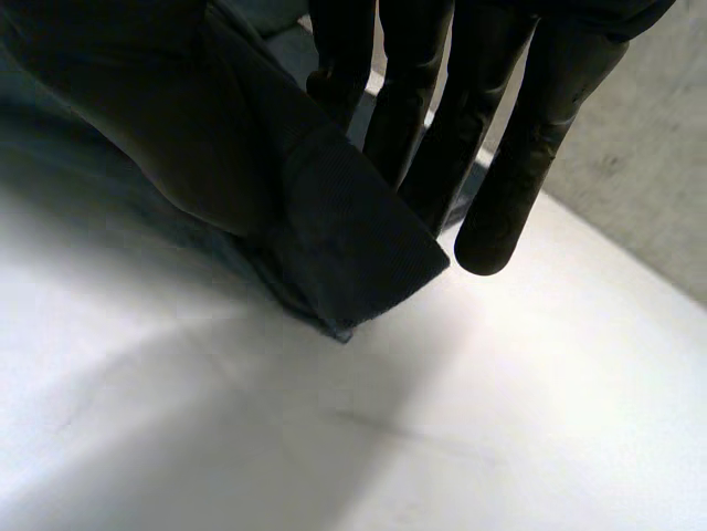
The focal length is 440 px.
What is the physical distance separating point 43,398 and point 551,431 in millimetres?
215

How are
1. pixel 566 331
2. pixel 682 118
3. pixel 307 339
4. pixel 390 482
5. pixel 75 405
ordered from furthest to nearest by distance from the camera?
pixel 682 118
pixel 566 331
pixel 307 339
pixel 390 482
pixel 75 405

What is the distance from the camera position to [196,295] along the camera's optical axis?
181 millimetres

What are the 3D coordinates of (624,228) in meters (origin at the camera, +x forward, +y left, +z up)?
(0.545, -0.347, 0.042)

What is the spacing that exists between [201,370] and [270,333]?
0.035 metres

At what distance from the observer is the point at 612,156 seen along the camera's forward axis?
1.754ft

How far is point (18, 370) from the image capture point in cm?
12.9

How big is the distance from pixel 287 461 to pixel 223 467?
0.022 meters

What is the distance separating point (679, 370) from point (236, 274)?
0.352 m

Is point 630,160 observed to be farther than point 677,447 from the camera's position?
Yes

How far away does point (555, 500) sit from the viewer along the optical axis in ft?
0.600

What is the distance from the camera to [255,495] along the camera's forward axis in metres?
0.133

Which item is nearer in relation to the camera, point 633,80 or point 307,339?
point 307,339

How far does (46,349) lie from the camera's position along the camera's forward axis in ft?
0.451

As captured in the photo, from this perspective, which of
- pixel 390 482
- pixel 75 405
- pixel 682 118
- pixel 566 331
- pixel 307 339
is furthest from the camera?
pixel 682 118

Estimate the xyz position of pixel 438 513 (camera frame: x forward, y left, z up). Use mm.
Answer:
(155, -32, -90)

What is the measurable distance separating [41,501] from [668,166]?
62.3 cm

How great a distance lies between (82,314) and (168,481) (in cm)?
6.7

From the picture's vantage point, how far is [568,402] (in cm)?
24.0

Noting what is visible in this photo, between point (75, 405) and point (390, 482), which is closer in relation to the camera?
point (75, 405)

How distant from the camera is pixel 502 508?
169 millimetres

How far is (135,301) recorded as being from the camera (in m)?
0.166

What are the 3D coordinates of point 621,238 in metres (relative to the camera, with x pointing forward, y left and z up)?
(0.550, -0.346, 0.030)
